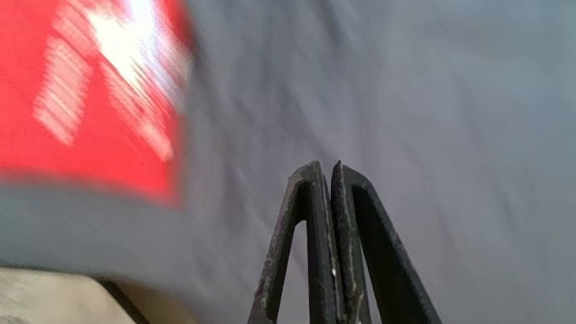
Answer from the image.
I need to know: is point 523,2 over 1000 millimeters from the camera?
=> No
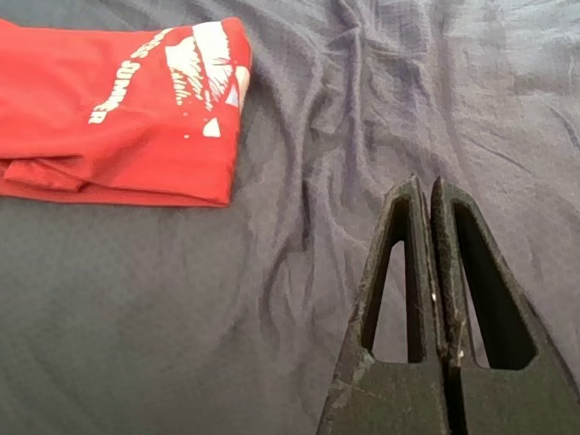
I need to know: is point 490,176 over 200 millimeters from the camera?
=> Yes
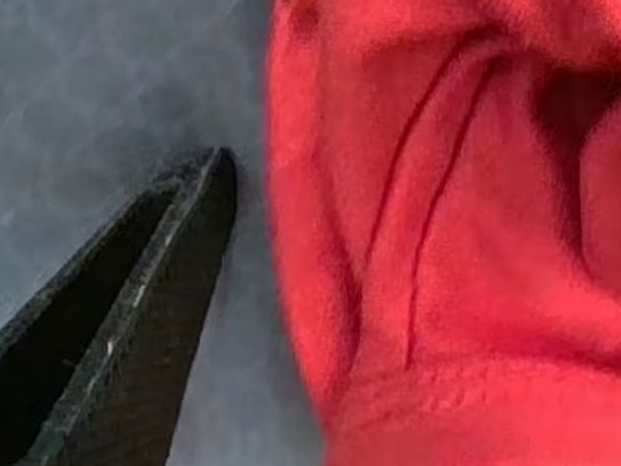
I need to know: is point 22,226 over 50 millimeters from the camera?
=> Yes
